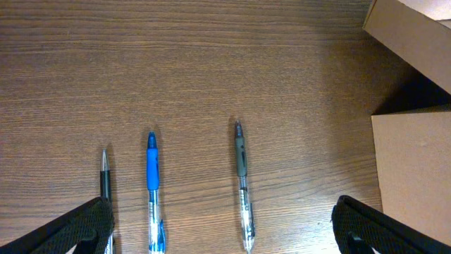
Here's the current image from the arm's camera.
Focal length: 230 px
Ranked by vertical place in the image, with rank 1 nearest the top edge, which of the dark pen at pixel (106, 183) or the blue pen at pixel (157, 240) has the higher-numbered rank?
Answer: the blue pen
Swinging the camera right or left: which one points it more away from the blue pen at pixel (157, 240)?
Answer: right
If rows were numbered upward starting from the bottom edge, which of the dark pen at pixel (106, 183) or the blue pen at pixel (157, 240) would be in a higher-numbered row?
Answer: the dark pen
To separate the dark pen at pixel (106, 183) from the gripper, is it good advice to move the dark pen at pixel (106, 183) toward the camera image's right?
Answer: no
